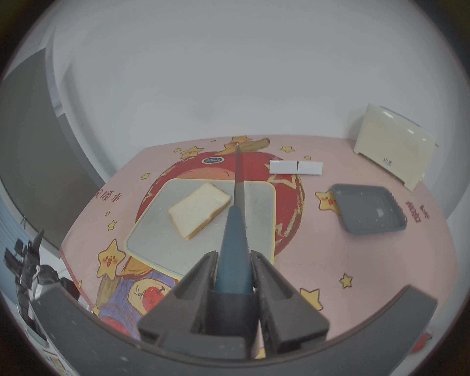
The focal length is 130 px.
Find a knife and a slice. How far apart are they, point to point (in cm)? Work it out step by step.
Knife: pixel (234, 278), depth ≈ 6.0 cm
Slice: pixel (196, 209), depth ≈ 20.8 cm
Difference in the image plane ≈ 6.5 cm
Depth difference = 20.8 - 6.0 = 14.8 cm
Straight-line distance = sqrt(difference in the image plane^2 + depth difference^2) = sqrt(6.5^2 + 14.8^2) = 16.2 cm
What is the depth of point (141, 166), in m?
0.404
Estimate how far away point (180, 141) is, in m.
0.507
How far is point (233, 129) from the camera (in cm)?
43.9
